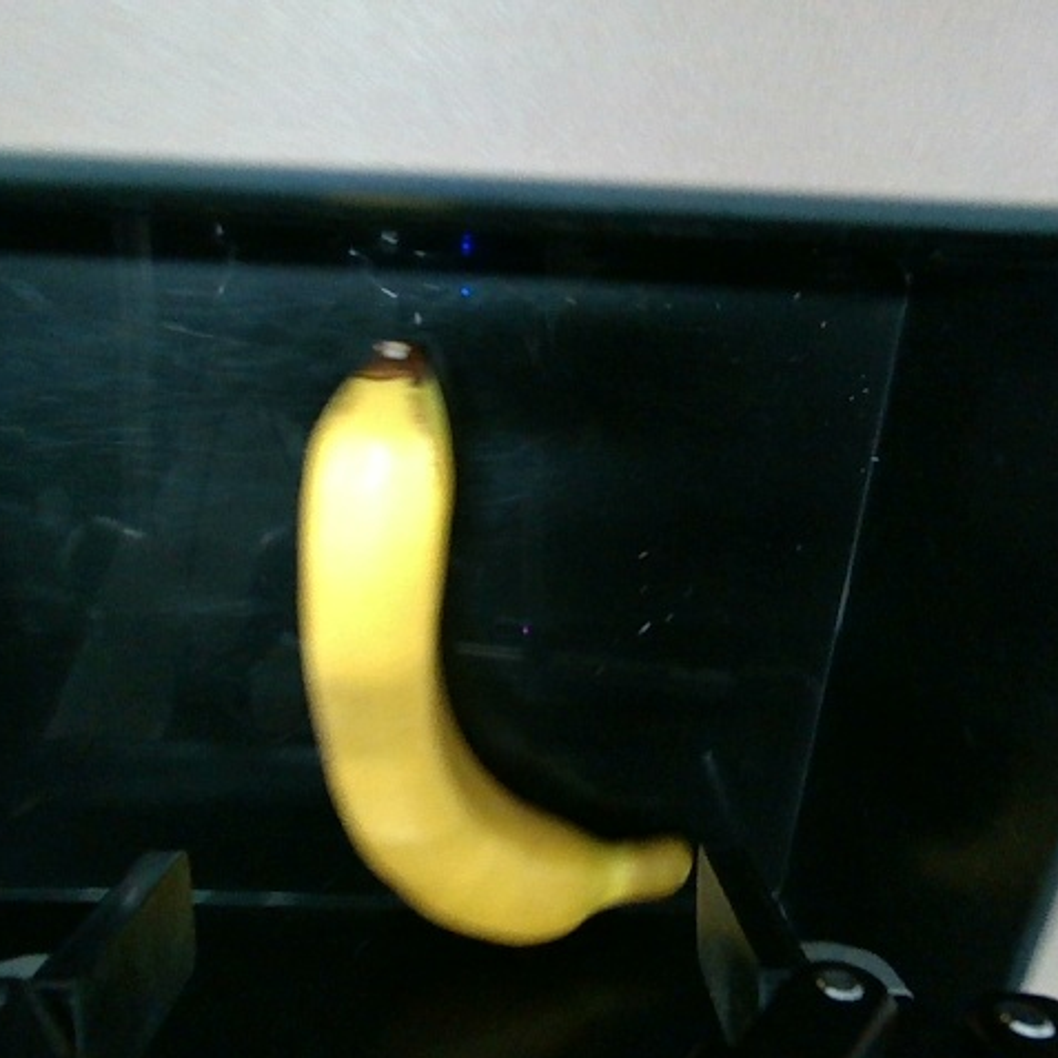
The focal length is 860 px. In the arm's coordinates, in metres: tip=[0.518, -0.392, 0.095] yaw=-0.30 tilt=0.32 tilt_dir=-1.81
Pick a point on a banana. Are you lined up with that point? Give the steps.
Banana: at (398, 688)
Spot straight below the gripper: (460, 623)
Error right in the image ~ -0.016 m
Error up in the image ~ -0.001 m
Image right, in the arm's axes = (cos(yaw), sin(yaw)) = (cos(-0.30), sin(-0.30)) = (0.955, -0.296)
Image up, in the arm's axes = (-sin(yaw), cos(yaw)) = (0.296, 0.955)
Move = error right * image right + error up * image up = -0.016 * (0.955, -0.296) + (-0.001) * (0.296, 0.955) = (-0.016, 0.004) m
Target = tip + move = (0.518, -0.392) + (-0.016, 0.004) = (0.502, -0.388) m
Length of the move = sqrt((-0.016)**2 + 0.004**2) = 0.016 m
Lined up (within 0.02 m)? 0.016 < 0.02, so yes
